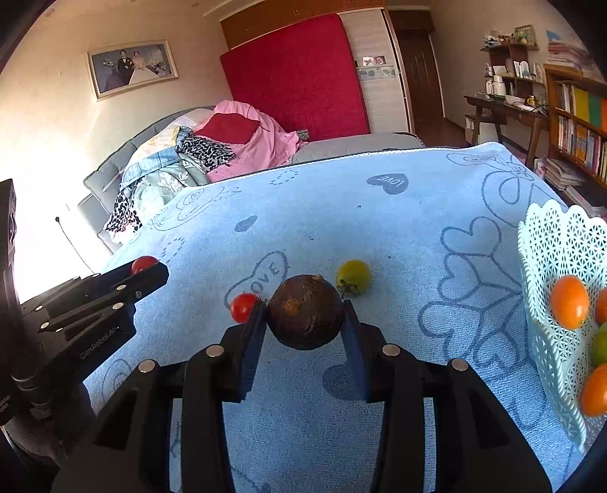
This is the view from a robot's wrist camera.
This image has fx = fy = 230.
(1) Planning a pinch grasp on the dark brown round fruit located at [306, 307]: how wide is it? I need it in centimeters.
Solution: The estimated width of the dark brown round fruit located at [306, 307] is 3.7 centimeters.
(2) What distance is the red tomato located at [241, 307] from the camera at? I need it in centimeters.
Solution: The depth of the red tomato located at [241, 307] is 17.7 centimeters.
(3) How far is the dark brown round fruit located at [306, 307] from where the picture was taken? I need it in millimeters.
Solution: The z-distance from the camera to the dark brown round fruit located at [306, 307] is 105 millimeters.
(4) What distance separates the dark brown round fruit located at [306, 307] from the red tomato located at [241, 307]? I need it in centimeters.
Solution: A string stretched from the dark brown round fruit located at [306, 307] to the red tomato located at [241, 307] would measure 9.0 centimeters.
